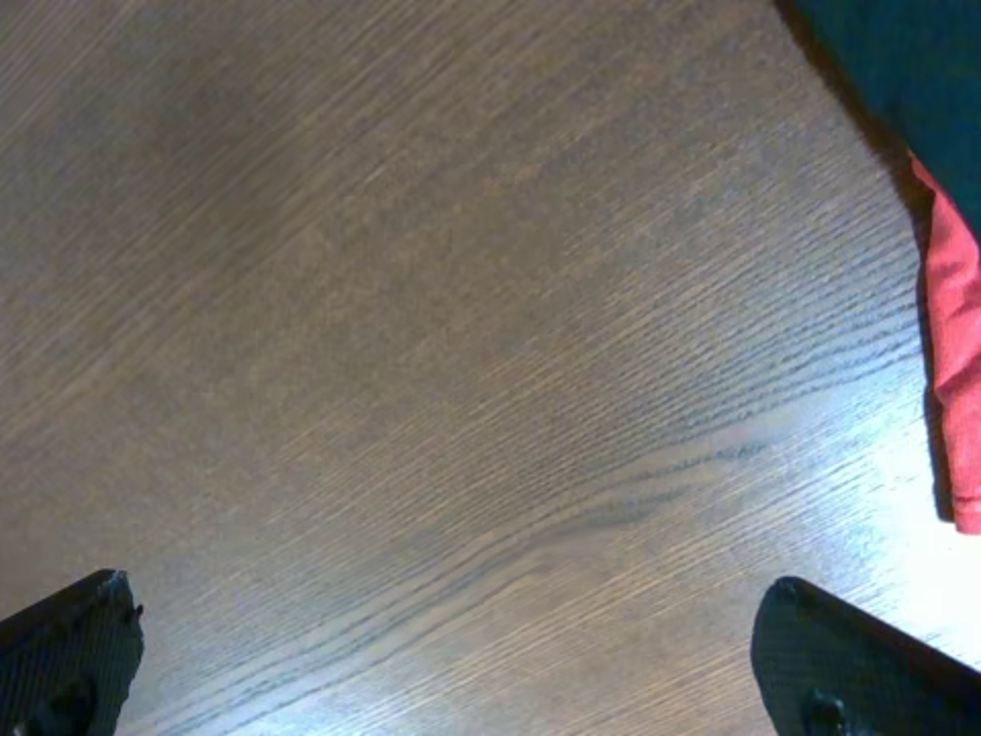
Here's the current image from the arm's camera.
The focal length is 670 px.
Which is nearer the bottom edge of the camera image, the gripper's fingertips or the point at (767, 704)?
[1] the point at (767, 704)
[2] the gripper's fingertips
1
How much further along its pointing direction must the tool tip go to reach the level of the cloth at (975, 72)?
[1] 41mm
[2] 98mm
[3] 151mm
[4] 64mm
3
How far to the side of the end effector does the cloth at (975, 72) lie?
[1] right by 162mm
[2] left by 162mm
1
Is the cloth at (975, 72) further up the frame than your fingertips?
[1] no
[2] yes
2
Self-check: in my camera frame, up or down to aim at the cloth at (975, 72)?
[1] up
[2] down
1
